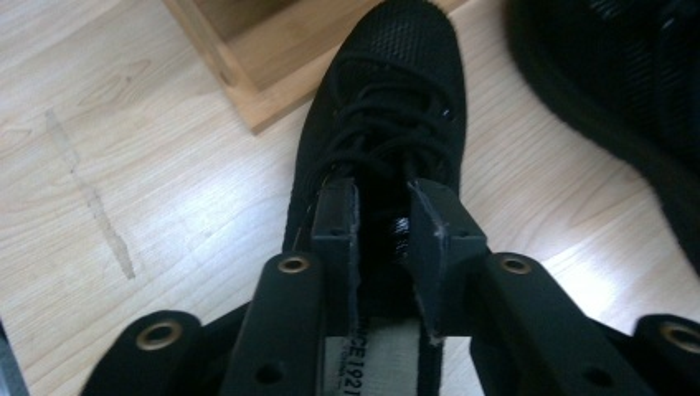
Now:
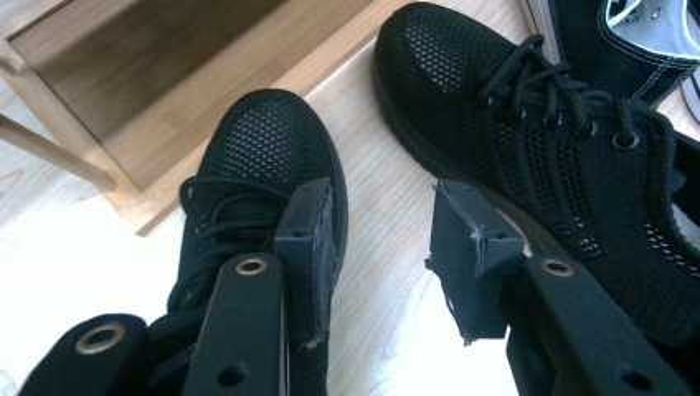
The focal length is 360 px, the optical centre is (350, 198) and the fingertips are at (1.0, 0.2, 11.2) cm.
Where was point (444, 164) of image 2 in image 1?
[580, 103]
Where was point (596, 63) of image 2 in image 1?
out of view
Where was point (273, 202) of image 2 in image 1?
[419, 92]
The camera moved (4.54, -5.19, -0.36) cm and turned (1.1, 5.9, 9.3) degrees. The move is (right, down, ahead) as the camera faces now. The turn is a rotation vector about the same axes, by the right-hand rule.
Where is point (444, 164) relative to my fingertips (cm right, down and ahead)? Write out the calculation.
In image 1: (580, 103)
Lens distortion: small
With the camera's turn undone = (580, 103) rotated by (-1.1, -5.9, -9.3) degrees = (514, 84)
Shift in y = 84 - 164 = -80 px
Pixels from centre = 84 - 198 = -114 px
Depth = (focal length * move down - pixels from centre * move ahead) / shift = (360 * (-5.19) - (-114) * (-0.36)) / (-80) = (-1868.4 - 41.04) / (-80) = -1909.44 / (-80) = 23.9 cm
Right of the camera = (x - centre x) * depth / focal length = (444 - 350) * 23.9 / 360 = 6.2 cm
Down from the camera = (y - centre y) * depth / focal length = (164 - 198) * 23.9 / 360 = -2.3 cm
From the fingertips = (right, down, depth) - fingertips = (6.2, -2.3, 23.9) - (1.0, 0.2, 11.2) = (5.2, -2.5, 12.7) cm
Would the fingertips close on that exact spot? no
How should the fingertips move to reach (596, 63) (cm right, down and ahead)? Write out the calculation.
In image 1: out of view, so can't triangulate
Depth ≈ 22.9 cm
Right of the camera ≈ 15.9 cm
Down from the camera ≈ -8.7 cm
From the fingertips = (right, down, depth) - fingertips = (15.9, -8.7, 22.9) - (1.0, 0.2, 11.2) = (14.9, -8.9, 11.7) cm
Would the fingertips close on that exact spot? no
